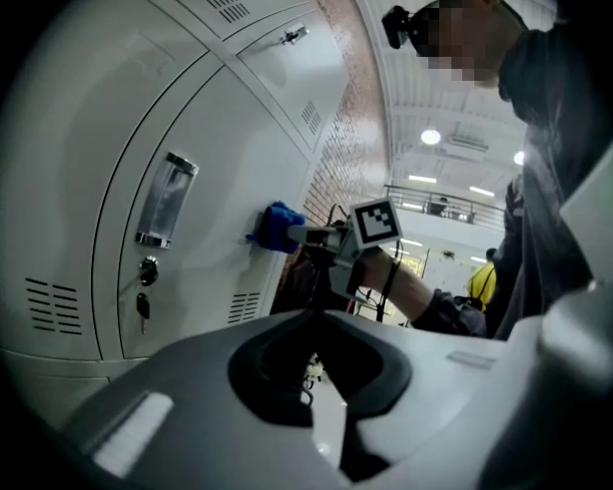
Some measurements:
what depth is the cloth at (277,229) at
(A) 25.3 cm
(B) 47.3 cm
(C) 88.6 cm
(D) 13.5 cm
A
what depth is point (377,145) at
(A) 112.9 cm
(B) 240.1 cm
B
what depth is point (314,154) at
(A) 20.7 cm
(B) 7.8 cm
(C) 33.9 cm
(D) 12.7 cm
C
